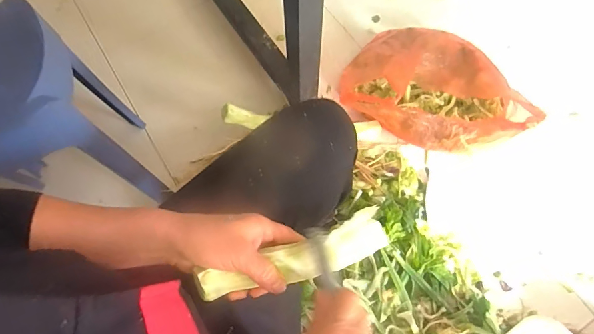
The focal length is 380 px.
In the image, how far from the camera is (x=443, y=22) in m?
1.08

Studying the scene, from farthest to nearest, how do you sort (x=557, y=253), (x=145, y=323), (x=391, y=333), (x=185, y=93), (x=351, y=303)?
(x=185, y=93)
(x=557, y=253)
(x=391, y=333)
(x=351, y=303)
(x=145, y=323)

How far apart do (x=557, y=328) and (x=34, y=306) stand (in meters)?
0.75

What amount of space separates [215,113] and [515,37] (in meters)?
0.84

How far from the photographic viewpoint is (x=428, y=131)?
873mm

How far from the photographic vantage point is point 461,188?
0.88 metres

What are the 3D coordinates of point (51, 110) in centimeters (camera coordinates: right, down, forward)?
(-31.4, -7.3, 49.3)

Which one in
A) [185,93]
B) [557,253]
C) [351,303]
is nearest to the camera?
[351,303]

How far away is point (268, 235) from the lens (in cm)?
38.5

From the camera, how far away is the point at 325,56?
1.17 meters

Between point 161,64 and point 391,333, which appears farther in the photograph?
point 161,64

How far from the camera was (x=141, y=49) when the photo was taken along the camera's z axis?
1058 millimetres

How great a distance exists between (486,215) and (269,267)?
0.67 m

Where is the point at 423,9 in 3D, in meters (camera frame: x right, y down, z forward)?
(0.365, -0.453, 1.106)

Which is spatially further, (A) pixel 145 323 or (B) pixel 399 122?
(B) pixel 399 122

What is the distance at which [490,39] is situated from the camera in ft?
3.45

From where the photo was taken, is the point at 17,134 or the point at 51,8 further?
the point at 51,8

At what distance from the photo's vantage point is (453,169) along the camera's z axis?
0.88 meters

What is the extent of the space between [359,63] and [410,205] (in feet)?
1.17

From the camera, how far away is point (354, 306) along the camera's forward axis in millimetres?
328

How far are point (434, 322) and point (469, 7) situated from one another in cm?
86.2

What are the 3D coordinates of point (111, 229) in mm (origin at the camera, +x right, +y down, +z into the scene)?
(-170, 58, 353)

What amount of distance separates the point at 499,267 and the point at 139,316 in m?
0.79
